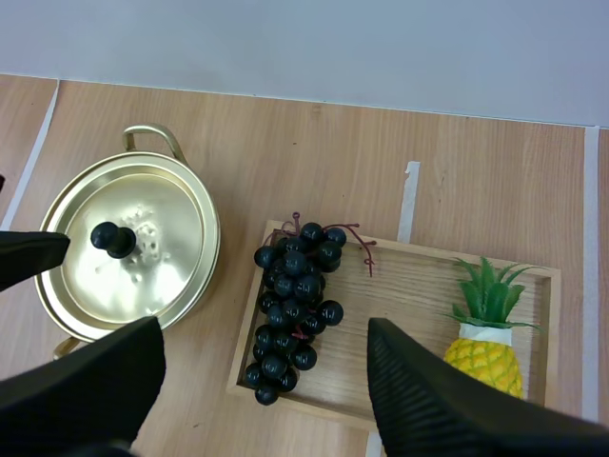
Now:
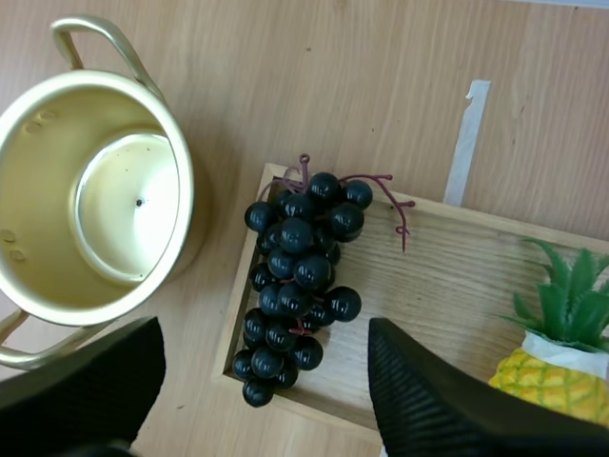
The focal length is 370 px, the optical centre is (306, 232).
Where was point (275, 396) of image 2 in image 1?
[280, 398]
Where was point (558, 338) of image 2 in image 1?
[479, 320]
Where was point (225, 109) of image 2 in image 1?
[235, 185]
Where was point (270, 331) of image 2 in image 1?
[276, 340]
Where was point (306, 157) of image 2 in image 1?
[297, 214]
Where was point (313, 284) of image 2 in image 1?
[309, 296]
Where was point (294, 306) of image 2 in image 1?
[295, 314]
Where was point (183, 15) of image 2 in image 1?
[202, 122]
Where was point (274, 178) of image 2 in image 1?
[274, 230]
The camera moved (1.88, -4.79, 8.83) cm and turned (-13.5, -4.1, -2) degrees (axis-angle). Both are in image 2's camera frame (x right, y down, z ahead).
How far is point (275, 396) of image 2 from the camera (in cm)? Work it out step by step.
Same point in image 1: (280, 398)
Lens distortion: small
Corrected for the turn = (280, 398) rotated by (13.5, 4.1, 2) degrees = (304, 301)
Shift in y = 301 - 396 = -95 px
Pixels from centre = 301 - 232 = 69 px
Depth = (focal length * move down - pixels from centre * move ahead) / shift = (370 * (-4.79) - 69 * 8.83) / (-95) = (-1772.3 - 609.27) / (-95) = -2381.57 / (-95) = 25.1 cm
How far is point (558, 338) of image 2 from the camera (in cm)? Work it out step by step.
Same point in image 1: (479, 320)
Lens distortion: small
Corrected for the turn = (479, 320) rotated by (13.5, 4.1, 2) degrees = (505, 239)
Shift in y = 239 - 338 = -99 px
Pixels from centre = 239 - 232 = 7 px
Depth = (focal length * move down - pixels from centre * move ahead) / shift = (370 * (-4.79) - 7 * 8.83) / (-99) = (-1772.3 - 61.81) / (-99) = -1834.11 / (-99) = 18.5 cm
